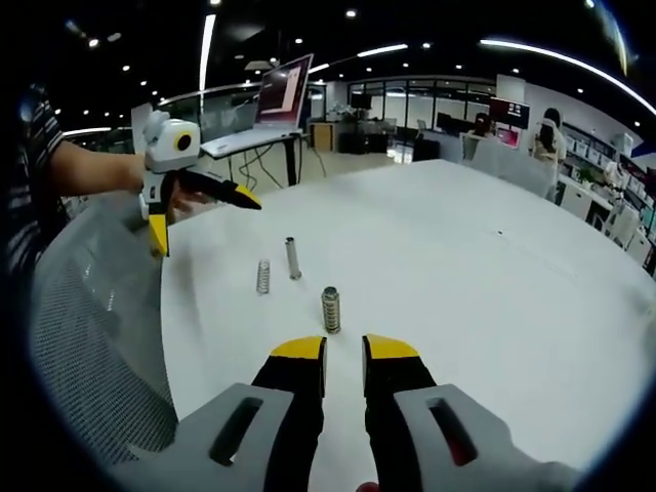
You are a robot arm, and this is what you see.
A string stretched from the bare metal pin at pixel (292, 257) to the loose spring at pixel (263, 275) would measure 55 millimetres.
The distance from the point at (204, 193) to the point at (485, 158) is 1210 millimetres.
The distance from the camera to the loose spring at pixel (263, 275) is 281 millimetres.
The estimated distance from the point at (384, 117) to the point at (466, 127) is 2226 millimetres.
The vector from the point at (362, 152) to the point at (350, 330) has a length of 5014 millimetres.
